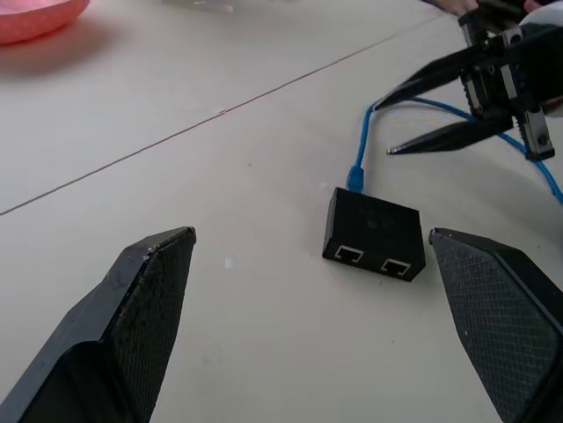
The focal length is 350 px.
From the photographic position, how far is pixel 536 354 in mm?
60

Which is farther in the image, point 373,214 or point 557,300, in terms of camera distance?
point 373,214

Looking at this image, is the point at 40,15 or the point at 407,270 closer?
the point at 407,270

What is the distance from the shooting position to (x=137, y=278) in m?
0.07

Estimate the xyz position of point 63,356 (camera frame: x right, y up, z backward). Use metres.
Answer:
(-0.035, -0.023, -0.054)

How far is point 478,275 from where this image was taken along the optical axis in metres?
0.08

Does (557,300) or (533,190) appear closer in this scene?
(557,300)

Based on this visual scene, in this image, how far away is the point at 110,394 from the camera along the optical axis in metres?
0.06

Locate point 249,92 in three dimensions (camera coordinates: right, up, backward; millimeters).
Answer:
(-27, 101, -288)

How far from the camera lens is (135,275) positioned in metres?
0.07

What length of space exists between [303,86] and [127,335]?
29.0cm

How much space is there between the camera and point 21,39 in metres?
0.26

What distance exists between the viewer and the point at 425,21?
1.737 feet

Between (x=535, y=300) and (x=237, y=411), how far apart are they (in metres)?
0.10

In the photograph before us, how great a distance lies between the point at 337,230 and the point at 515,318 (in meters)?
0.13

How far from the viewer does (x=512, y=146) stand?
0.32 meters

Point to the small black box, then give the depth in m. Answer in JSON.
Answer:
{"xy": [372, 233], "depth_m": 0.195}

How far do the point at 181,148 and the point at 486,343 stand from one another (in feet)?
0.66
